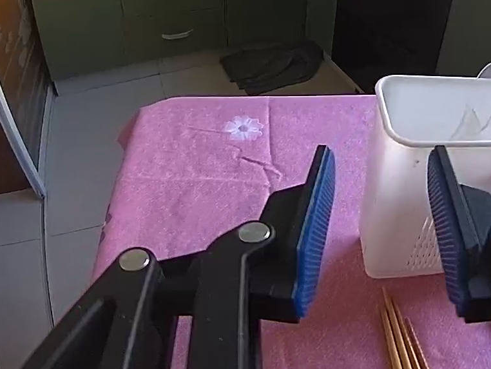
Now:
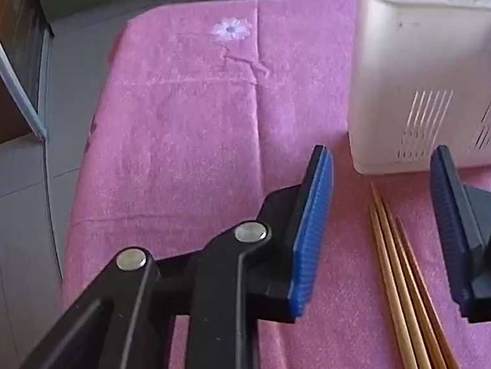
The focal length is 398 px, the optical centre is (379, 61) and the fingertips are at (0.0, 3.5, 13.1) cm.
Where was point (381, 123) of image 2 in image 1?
[394, 238]
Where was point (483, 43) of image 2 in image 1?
out of view
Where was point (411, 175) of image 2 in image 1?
[420, 279]
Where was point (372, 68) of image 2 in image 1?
[388, 197]
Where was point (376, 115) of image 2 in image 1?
[390, 232]
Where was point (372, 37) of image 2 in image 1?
[389, 172]
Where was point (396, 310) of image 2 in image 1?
out of view
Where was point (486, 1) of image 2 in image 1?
out of view
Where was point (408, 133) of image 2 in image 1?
[418, 246]
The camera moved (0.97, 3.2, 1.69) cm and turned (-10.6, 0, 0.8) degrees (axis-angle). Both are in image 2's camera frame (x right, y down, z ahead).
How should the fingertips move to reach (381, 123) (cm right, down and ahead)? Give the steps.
In image 1: (394, 238)
Lens distortion: too large to triangulate
Depth ≈ 24.6 cm
Right of the camera = (x - centre x) * depth / focal length = (381 - 379) * 24.6 / 398 = 0.1 cm
Down from the camera = (y - centre y) * depth / focal length = (123 - 61) * 24.6 / 398 = 3.8 cm
Offset = (right, down, depth) - fingertips = (0.1, 3.8, 24.6) - (0.0, 3.5, 13.1) = (0.1, 0.3, 11.5) cm
Between the fingers? no
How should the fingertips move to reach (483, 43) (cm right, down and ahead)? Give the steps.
In image 1: out of view, so can't triangulate
Depth ≈ 21.1 cm
Right of the camera ≈ 5.7 cm
Down from the camera ≈ -1.0 cm
Offset = (right, down, depth) - fingertips = (5.7, -1.0, 21.1) - (0.0, 3.5, 13.1) = (5.7, -4.5, 8.0) cm
Between the fingers? no
